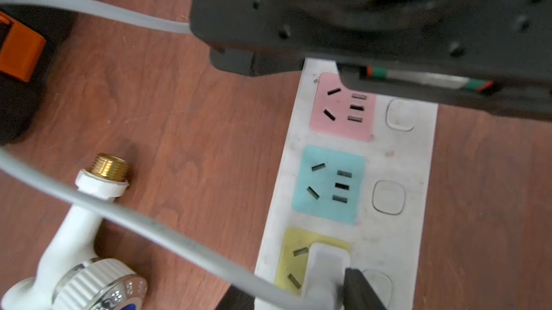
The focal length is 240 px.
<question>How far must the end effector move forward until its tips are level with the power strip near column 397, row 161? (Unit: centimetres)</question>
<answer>Around 4.6 centimetres</answer>
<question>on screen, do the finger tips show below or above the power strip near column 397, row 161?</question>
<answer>Below</answer>
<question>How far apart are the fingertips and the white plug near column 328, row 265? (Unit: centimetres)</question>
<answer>Around 1.5 centimetres</answer>
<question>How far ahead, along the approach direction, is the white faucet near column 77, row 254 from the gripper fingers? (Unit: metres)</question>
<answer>Around 0.041 metres</answer>
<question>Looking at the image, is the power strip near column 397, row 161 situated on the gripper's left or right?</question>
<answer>Right</answer>
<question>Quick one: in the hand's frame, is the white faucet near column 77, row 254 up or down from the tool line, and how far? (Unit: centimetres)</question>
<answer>Down by 3.0 centimetres</answer>
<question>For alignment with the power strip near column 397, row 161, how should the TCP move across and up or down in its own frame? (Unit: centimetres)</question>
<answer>Right by 4.6 centimetres, up by 2.8 centimetres</answer>
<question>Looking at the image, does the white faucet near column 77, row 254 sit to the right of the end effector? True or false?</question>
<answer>False</answer>
